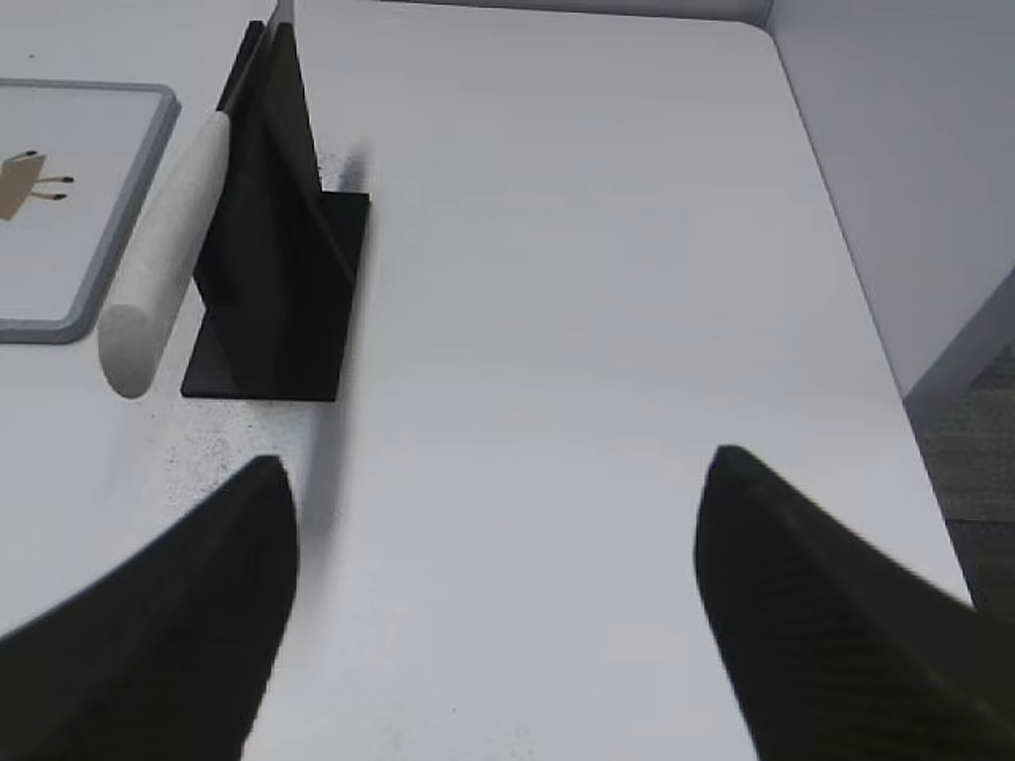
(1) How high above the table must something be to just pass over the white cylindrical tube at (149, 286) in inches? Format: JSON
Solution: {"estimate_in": 6.0}
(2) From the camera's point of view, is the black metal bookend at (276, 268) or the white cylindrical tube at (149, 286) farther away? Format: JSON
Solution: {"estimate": "black metal bookend"}
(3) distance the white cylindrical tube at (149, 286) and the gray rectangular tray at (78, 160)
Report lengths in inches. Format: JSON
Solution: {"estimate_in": 12.1}
